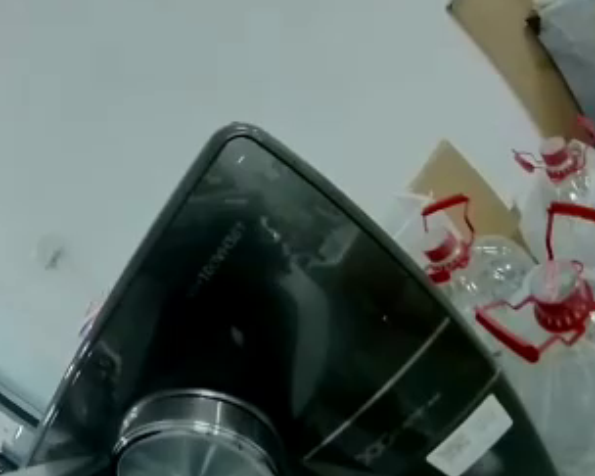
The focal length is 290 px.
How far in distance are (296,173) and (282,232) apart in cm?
1.7

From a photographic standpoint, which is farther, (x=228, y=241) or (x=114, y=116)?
(x=114, y=116)

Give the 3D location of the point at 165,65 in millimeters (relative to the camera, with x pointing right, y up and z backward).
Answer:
(-309, 476, -716)

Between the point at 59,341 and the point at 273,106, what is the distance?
1.044 meters

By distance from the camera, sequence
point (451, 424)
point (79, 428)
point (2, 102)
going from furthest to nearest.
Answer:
point (2, 102)
point (451, 424)
point (79, 428)

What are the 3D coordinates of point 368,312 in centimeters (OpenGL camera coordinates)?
(2.3, -2.3, -9.6)

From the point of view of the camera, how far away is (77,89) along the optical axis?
0.674 metres

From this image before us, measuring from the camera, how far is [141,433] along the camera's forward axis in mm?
66

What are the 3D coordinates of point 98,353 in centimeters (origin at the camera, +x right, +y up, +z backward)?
(-6.5, -3.7, -7.8)

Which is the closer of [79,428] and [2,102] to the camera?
[79,428]

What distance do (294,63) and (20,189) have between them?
2.892 ft

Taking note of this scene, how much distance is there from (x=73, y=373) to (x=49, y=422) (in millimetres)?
28

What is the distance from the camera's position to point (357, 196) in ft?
2.882

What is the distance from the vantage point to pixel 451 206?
2.107 feet

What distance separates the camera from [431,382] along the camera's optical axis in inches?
4.56

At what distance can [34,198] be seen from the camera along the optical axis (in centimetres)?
69.5

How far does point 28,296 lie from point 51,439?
1.066 metres

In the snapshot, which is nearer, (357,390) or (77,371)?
(77,371)

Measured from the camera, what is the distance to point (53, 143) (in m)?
0.684

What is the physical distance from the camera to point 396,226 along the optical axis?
0.884m

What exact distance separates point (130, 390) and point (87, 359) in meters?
0.019

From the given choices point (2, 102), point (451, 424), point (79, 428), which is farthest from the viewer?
point (2, 102)

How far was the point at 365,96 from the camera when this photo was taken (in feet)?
2.712
